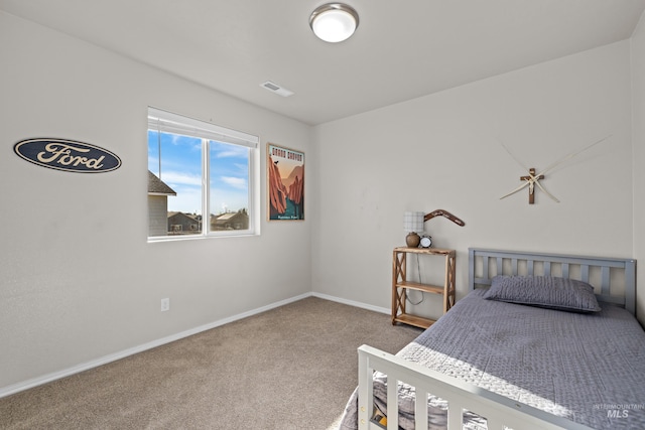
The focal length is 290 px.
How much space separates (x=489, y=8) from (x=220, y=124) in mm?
2574

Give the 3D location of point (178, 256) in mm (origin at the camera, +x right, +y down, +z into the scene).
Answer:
(-1415, 407, 2822)

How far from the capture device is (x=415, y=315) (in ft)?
10.7

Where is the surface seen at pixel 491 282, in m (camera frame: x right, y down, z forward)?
(1.58, 0.63, 2.67)

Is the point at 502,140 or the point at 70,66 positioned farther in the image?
the point at 502,140

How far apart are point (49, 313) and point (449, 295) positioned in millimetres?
3343

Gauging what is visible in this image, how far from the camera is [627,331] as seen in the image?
1.66 metres

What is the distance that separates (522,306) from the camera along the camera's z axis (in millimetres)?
2158

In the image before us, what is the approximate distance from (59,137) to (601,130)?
4.19m

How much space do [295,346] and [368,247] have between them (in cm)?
158

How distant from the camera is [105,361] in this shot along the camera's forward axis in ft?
7.60

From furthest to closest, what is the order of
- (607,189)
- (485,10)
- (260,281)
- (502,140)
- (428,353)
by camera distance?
(260,281) → (502,140) → (607,189) → (485,10) → (428,353)

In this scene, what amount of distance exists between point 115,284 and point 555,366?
9.83 ft

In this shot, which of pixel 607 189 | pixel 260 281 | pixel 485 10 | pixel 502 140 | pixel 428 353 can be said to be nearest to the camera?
pixel 428 353

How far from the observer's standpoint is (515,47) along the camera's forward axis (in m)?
2.29

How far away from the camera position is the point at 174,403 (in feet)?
6.00

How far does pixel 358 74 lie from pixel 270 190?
5.72 feet

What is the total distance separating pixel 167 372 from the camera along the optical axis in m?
2.19

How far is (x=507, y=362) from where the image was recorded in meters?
1.34

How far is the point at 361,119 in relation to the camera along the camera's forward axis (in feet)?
12.3

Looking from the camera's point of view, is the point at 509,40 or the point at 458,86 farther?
the point at 458,86

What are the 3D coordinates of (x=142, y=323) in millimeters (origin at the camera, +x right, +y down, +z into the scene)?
(-1600, 968, 2547)

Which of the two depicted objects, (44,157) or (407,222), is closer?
(44,157)
